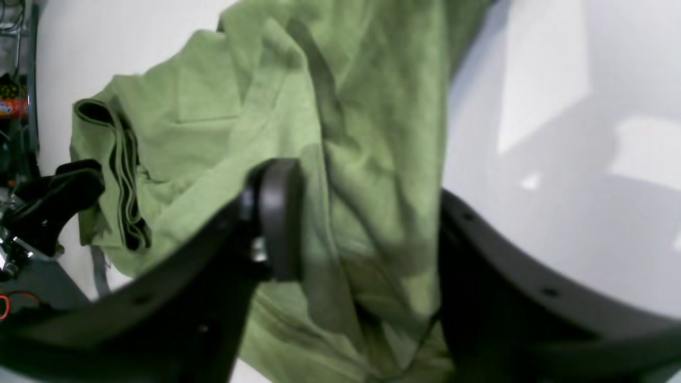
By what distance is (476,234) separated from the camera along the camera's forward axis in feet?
0.243

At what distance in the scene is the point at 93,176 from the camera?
28.6cm

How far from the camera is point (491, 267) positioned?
0.211 feet

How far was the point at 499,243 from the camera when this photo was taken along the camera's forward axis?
0.071 m

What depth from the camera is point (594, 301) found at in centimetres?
5.2

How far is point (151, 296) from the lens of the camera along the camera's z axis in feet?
0.188

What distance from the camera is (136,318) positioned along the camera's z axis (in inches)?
1.97

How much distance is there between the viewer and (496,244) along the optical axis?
71 mm

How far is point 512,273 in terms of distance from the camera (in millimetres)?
61
